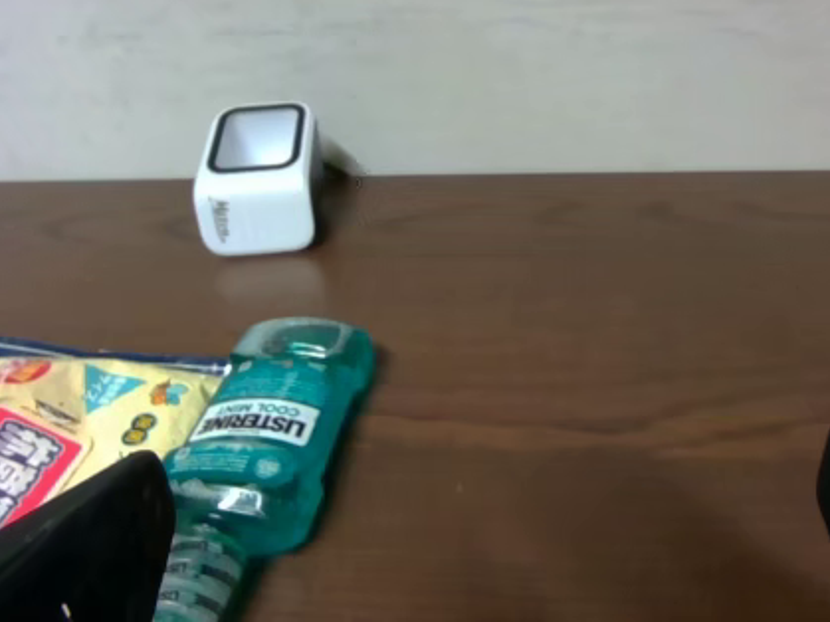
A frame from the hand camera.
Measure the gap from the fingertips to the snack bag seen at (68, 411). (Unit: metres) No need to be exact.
The snack bag seen at (68, 411) is 0.29 metres away.
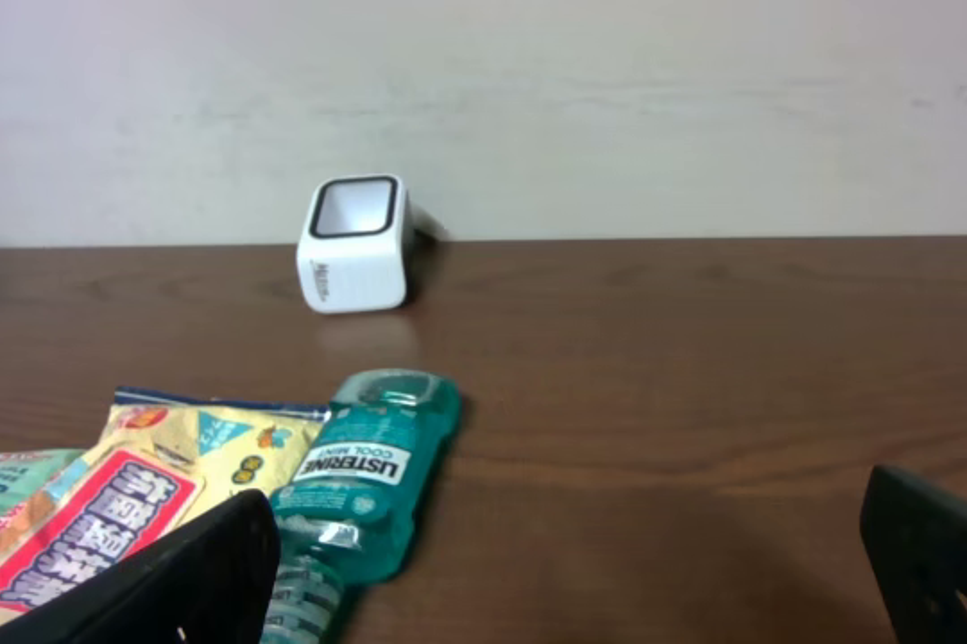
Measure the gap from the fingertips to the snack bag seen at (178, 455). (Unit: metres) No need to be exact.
The snack bag seen at (178, 455) is 0.29 metres away.
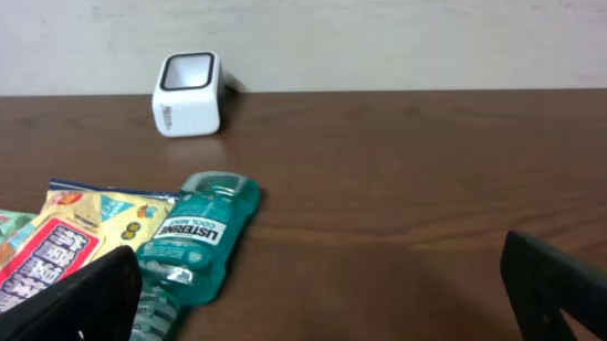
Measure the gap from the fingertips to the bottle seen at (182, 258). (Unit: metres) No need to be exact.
The bottle seen at (182, 258) is 0.20 metres away.
